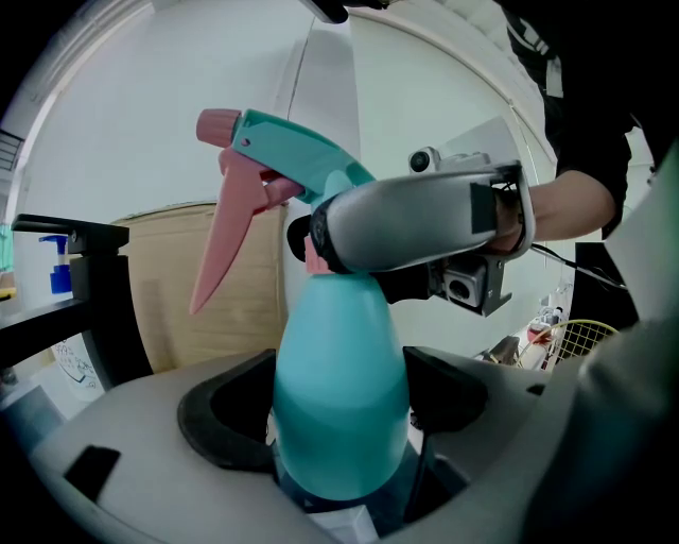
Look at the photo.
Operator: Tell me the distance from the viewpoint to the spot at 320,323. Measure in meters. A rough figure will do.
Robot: The depth is 0.05 m.
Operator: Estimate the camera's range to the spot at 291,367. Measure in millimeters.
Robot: Its depth is about 48 mm.
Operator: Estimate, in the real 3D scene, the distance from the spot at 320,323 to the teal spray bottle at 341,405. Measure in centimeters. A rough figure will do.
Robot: approx 3 cm
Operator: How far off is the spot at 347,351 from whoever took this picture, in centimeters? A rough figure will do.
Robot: I'd estimate 5 cm.
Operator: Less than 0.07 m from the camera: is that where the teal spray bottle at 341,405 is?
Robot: yes
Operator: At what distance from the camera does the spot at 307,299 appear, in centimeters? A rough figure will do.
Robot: Maybe 6 cm.
